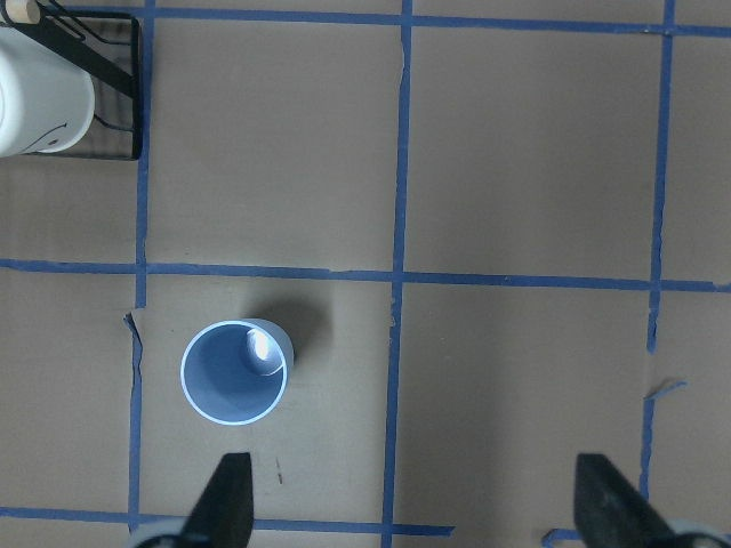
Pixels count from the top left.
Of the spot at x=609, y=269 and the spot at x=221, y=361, the spot at x=221, y=361 is higher.
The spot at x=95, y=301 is 0.0 cm above the tabletop.
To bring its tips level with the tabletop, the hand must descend 33.6 cm.
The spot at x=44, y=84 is 13.3 cm above the tabletop.
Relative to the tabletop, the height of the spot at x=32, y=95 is 14.4 cm.
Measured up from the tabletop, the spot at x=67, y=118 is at 10.2 cm.
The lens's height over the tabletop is 49.5 cm.
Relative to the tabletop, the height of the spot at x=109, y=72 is 5.8 cm.
